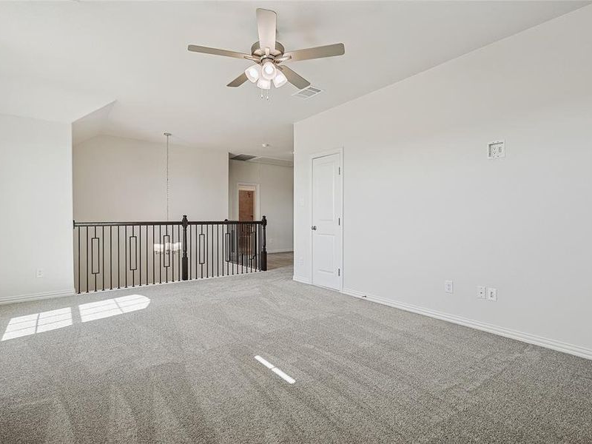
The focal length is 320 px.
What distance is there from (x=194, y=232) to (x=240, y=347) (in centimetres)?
508

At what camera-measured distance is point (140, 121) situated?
5341mm

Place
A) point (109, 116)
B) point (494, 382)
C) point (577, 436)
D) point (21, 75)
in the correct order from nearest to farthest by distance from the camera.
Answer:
point (577, 436) < point (494, 382) < point (21, 75) < point (109, 116)

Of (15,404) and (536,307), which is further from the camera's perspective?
(536,307)

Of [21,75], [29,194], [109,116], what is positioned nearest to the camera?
[21,75]

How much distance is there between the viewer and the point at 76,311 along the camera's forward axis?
12.2 ft

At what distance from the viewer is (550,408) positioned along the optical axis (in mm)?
1826

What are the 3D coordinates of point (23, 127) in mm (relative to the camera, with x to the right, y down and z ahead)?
(-3552, -1229, 4099)

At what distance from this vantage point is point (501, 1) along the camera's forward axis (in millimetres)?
2384

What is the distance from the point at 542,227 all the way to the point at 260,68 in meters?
2.76

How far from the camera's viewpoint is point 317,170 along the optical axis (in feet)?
16.7

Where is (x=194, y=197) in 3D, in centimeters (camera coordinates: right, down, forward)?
(-242, -59, 752)

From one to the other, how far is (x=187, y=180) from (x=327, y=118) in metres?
4.02

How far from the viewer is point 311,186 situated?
5.17 meters

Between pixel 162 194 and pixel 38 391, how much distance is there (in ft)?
18.2

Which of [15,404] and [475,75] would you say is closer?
[15,404]

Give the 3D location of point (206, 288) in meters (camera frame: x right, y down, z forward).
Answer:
(-1.39, 1.02, 4.88)

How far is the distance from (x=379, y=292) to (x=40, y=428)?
3436 millimetres

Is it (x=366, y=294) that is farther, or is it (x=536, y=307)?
(x=366, y=294)

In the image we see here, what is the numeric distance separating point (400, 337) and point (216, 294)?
260 centimetres

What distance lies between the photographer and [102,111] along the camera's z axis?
14.9ft

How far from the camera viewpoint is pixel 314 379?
7.03 feet

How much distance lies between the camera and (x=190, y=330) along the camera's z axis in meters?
3.08
